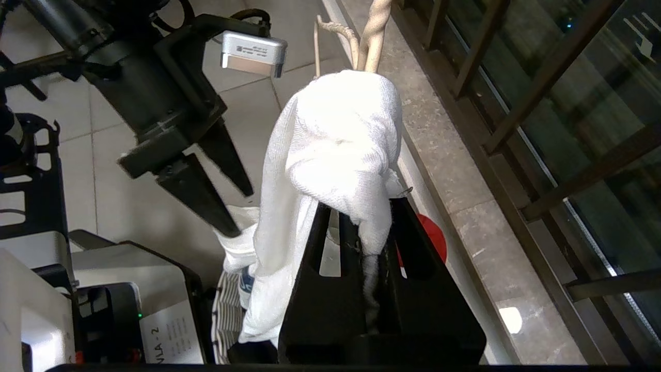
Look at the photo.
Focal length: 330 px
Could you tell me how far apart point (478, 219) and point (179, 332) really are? ~56.1 cm
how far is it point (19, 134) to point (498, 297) ~81.2 cm
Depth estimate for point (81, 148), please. ~109.3 cm
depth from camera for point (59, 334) ~41.6 cm
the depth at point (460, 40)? ~61.6 cm
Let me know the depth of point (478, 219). ~61.1 cm
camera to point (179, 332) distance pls ~55.9 cm
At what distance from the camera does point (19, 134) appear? ~51.5 cm
